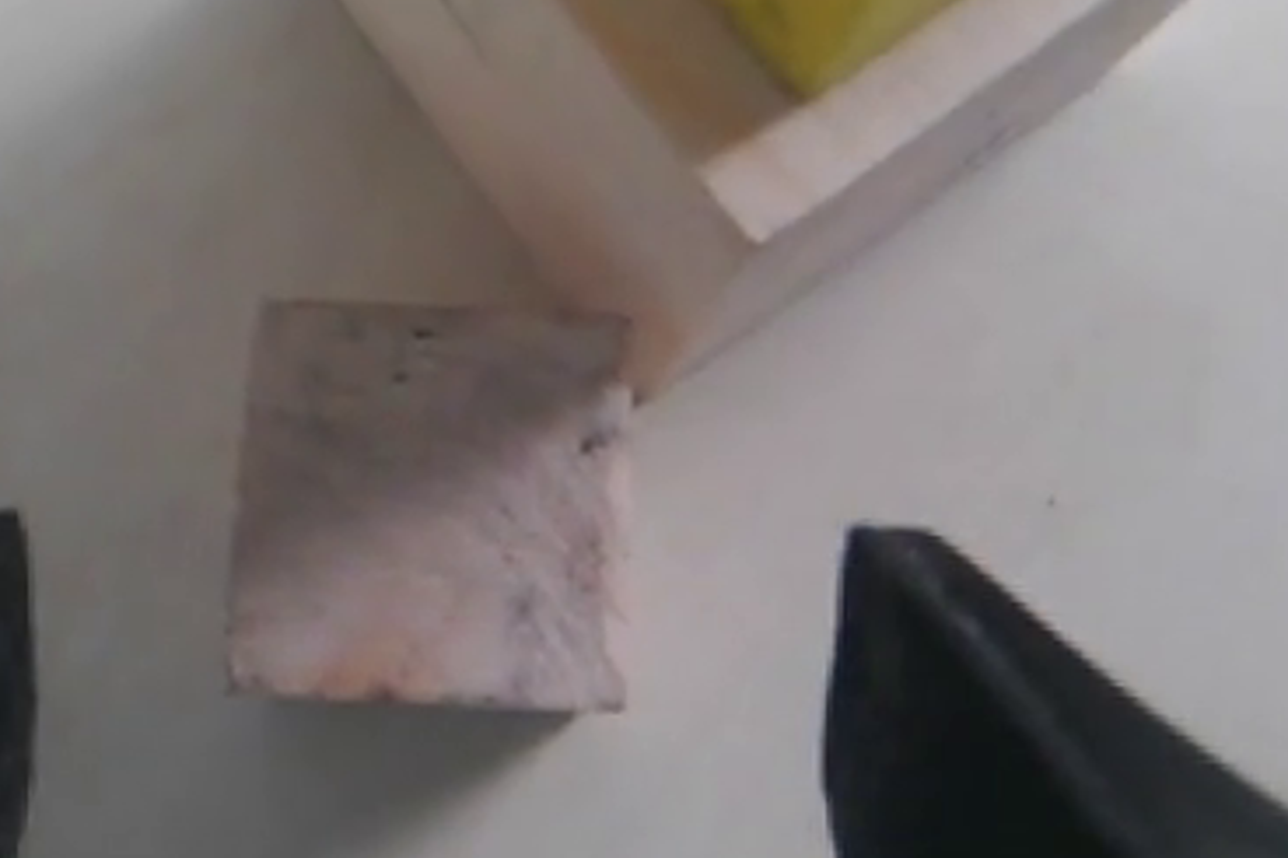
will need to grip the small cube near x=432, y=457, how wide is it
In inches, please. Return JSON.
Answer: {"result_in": 1.5}
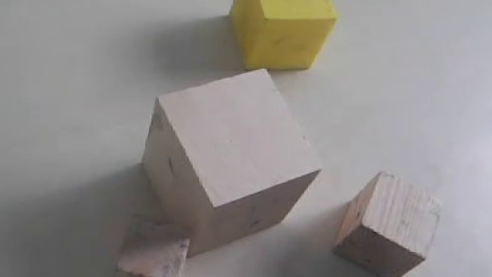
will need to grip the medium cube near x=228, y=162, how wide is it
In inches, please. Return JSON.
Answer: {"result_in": 4.1}
